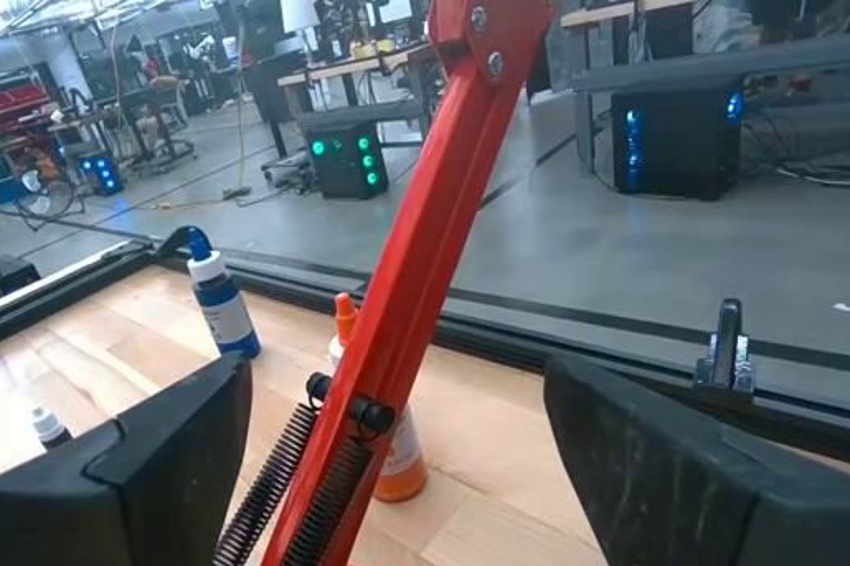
**How far forward, along the gripper's axis, is the cap @ (48, 426) from the tips of the jaws? Roughly is fine.**
230mm

**Measured only along the gripper's pointing direction, how far away from the fingertips is the bottle @ (217, 294)? Roughly is fine.**
307mm

**Alignment to the cap @ (48, 426), two components please: lateral and vertical. Roughly is fine.**
left 232mm / down 167mm

**Horizontal alignment with the bottle @ (217, 294) requires moving which way, left or right?**
left

